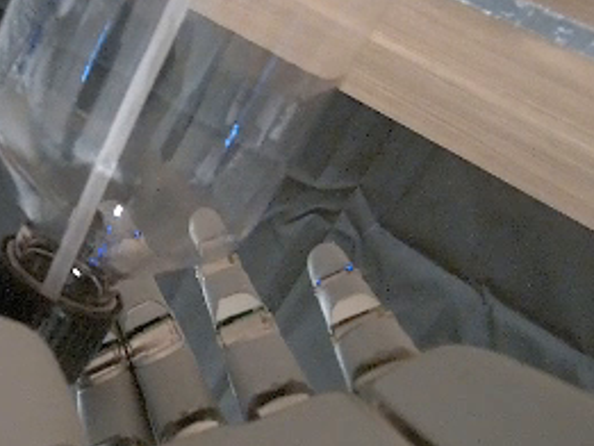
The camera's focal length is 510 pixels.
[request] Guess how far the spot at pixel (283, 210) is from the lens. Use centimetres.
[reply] about 49.9 centimetres
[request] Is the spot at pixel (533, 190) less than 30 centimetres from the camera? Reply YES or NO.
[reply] NO
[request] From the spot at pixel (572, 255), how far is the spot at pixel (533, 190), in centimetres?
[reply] about 5.9 centimetres
